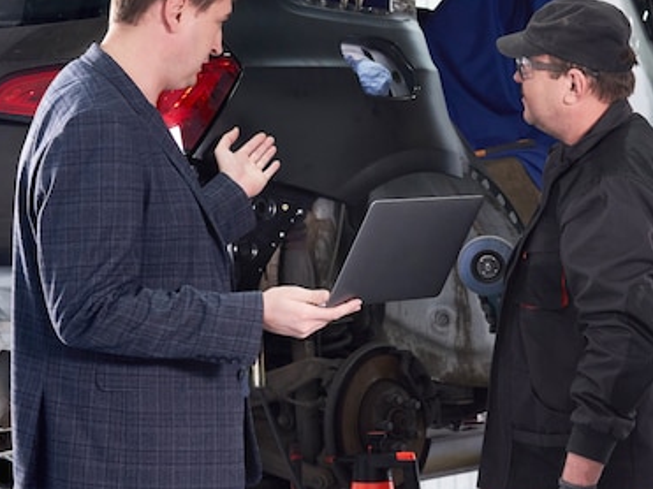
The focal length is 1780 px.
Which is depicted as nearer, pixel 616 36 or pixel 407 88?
pixel 616 36

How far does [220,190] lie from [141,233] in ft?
1.71

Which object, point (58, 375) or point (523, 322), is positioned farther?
point (523, 322)

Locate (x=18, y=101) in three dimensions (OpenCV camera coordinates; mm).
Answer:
(-673, -314, 3907)

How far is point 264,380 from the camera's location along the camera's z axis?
13.6 ft

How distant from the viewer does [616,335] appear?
125 inches

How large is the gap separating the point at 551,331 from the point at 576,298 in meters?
0.19

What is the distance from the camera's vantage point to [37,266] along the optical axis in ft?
8.89

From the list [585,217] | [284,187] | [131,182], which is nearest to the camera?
[131,182]

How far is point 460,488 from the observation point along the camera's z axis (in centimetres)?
878

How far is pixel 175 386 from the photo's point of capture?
268cm

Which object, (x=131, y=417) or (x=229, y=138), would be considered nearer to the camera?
(x=131, y=417)

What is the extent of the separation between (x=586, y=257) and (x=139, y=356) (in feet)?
3.21

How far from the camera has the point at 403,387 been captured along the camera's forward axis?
4.39 m

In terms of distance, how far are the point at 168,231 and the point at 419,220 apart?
108 cm

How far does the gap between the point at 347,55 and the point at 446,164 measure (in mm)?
414

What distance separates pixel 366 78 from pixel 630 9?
3.64ft

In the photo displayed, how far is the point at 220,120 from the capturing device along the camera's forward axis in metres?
3.96

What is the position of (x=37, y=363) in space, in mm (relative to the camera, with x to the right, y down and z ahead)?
(-436, 180, 2703)

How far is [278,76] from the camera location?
4.09 meters

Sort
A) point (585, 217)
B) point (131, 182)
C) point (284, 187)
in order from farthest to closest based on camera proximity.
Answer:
point (284, 187), point (585, 217), point (131, 182)

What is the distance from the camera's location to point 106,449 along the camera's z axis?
2.65 metres

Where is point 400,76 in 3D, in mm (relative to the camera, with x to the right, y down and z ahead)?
(186, -423, 4457)
